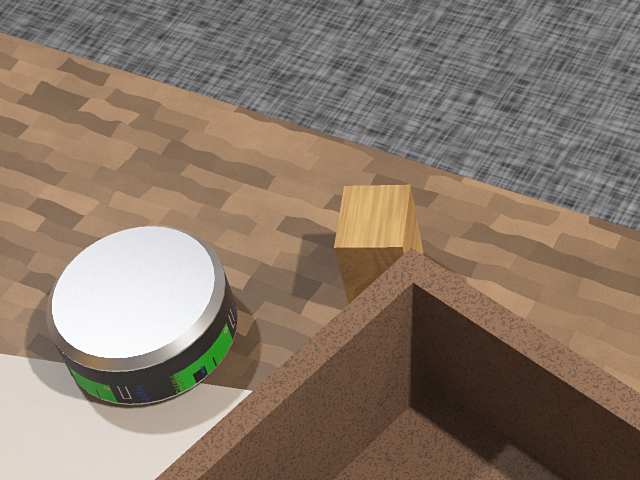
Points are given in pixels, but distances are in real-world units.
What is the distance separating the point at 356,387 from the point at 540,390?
78mm

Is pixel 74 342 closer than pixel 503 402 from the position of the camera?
No

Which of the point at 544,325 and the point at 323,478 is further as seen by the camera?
the point at 544,325

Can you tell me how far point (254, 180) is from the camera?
757mm

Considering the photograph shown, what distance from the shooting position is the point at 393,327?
1.980 feet

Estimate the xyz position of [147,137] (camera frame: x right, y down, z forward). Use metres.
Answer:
(-0.093, -0.055, 0.792)

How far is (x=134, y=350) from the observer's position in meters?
0.652

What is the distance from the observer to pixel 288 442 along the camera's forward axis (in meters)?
0.588

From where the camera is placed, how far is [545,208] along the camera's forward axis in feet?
2.330

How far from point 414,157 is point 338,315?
1159 mm

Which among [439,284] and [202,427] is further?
[202,427]

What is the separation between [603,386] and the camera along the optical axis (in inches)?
21.62

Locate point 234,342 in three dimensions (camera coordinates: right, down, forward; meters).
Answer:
(-0.040, 0.048, 0.690)

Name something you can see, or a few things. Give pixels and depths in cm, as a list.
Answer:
- block [374,233]: 65.5 cm

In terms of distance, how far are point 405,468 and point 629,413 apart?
4.73 inches

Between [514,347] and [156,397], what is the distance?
182 millimetres

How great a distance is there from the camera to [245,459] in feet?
1.873

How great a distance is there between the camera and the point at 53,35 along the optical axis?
2.009 meters
